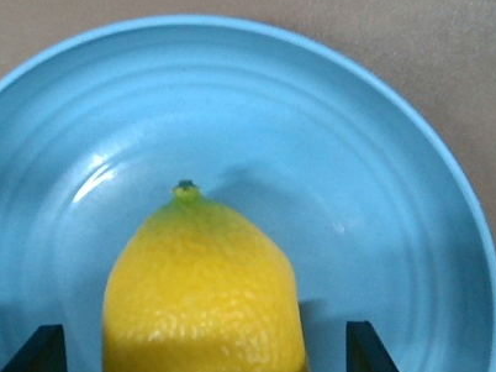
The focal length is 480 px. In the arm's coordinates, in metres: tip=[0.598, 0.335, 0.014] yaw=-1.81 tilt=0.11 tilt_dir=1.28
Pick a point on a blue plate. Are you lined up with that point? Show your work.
Blue plate: at (26, 178)
Where the gripper would land: (207, 329)
Error right in the picture ≈ -0.064 m
Error up in the picture ≈ 0.051 m
Picture right, in the arm's axes = (cos(yaw), sin(yaw)) = (cos(-1.81), sin(-1.81)) = (-0.237, -0.972)
Picture up, in the arm's axes = (-sin(yaw), cos(yaw)) = (0.972, -0.237)
Move = error right × picture right + error up × picture up = -0.064 × (-0.237, -0.972) + 0.051 × (0.972, -0.237) = (0.065, 0.050) m
Goal = tip + move = (0.598, 0.335) + (0.065, 0.050) = (0.663, 0.385) m
Length of the move = √(0.065² + 0.050²) = 0.082 m
Lined up (within 0.02 m)? 0.082 ≥ 0.02, so no
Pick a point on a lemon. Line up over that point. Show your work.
Lemon: at (207, 333)
Where the gripper would land: (207, 329)
Error right in the picture ≈ 0.008 m
Error up in the picture ≈ 0.022 m
Picture right, in the arm's axes = (cos(yaw), sin(yaw)) = (cos(-1.81), sin(-1.81)) = (-0.237, -0.972)
Picture up, in the arm's axes = (-sin(yaw), cos(yaw)) = (0.972, -0.237)
Move = error right × picture right + error up × picture up = 0.008 × (-0.237, -0.972) + 0.022 × (0.972, -0.237) = (0.019, -0.013) m
Goal = tip + move = (0.598, 0.335) + (0.019, -0.013) = (0.617, 0.322) m
Length of the move = √(0.019² + (-0.013)²) = 0.023 m
Lined up before moving (within 0.02 m)? 0.023 ≥ 0.02, so no
